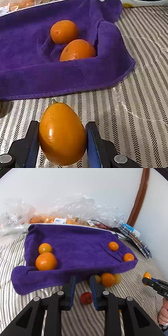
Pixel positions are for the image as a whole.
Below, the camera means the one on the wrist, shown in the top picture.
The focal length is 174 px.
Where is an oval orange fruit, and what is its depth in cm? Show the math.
Pixel: (61, 136)
Edges: (38, 133), (86, 133)
Size in pixels = 86 − 38 = 48 px
Real size ≈ 2.9 cm
Distance = focal length × real size / size in pixels = 174 × 2.9 / 48 = 10.5 cm
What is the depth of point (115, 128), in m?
0.142
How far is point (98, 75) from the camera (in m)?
0.167
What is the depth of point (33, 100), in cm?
19.3
